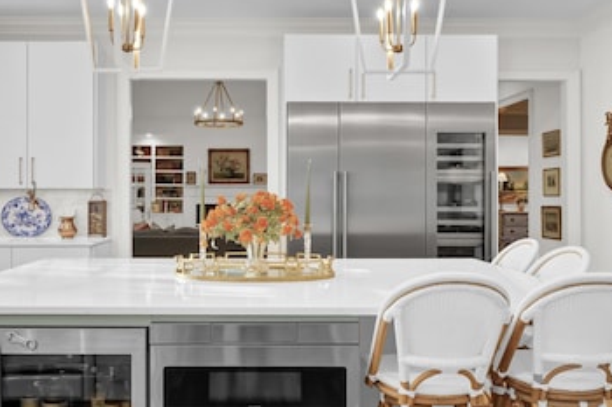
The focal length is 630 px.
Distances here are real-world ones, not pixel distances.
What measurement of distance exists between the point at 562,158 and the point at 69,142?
442 cm

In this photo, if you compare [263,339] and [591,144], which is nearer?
[263,339]

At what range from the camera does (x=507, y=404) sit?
8.03ft

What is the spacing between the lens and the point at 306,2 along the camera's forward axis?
16.5 feet

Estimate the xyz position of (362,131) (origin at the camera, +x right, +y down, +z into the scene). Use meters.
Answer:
(0.45, -0.58, 5.18)

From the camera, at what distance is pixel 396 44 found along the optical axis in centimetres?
258

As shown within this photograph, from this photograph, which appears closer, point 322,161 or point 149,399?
point 149,399

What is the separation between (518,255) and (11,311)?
2626mm

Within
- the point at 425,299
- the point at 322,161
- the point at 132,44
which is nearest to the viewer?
the point at 425,299

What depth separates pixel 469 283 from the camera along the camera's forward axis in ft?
6.46

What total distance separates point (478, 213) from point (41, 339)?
12.9ft

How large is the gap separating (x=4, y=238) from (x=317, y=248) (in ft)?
8.69

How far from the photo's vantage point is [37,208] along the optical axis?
17.6 feet

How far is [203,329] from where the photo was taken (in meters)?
2.14

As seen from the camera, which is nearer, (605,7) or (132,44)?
(132,44)

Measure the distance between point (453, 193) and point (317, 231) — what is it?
1155mm

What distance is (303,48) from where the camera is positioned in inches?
202

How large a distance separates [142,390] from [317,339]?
0.62 metres

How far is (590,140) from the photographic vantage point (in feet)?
19.0

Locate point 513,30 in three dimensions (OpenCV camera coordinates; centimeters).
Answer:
(183, -155, 581)

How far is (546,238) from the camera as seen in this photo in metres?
6.41

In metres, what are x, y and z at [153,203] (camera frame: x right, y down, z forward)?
(-2.54, 0.00, 10.24)

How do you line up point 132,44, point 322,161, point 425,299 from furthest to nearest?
1. point 322,161
2. point 132,44
3. point 425,299
